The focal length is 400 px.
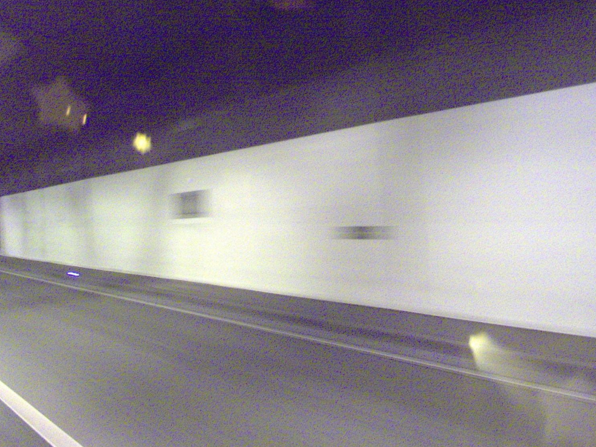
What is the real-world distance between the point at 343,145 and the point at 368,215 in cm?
116

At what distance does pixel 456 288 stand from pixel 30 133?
15056mm

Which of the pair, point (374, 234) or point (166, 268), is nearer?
point (374, 234)

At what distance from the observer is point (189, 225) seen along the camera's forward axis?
874 centimetres

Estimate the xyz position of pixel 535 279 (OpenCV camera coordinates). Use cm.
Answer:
(277, 63, 493)

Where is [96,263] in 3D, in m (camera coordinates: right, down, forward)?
(-6.07, 1.19, 11.53)

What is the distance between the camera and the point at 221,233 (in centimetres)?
811

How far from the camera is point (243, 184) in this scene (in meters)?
7.72

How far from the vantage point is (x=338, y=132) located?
252 inches

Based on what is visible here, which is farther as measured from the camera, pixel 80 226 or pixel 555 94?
pixel 80 226

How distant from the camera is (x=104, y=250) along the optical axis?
11.2m

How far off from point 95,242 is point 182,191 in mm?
4525

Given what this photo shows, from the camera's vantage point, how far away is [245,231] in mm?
7731

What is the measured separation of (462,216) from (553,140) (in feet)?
4.20

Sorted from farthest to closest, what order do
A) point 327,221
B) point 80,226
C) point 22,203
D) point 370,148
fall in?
point 22,203
point 80,226
point 327,221
point 370,148

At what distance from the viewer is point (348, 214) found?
249 inches

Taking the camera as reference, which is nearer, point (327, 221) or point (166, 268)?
point (327, 221)

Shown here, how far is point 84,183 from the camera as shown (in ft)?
38.7

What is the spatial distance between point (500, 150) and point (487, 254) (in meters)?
1.25

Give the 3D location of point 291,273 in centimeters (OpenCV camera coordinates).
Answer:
(-12, 85, 704)

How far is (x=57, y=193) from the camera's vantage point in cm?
1316

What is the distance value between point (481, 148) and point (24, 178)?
16769 millimetres

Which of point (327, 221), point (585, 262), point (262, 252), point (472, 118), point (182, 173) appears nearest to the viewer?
point (585, 262)
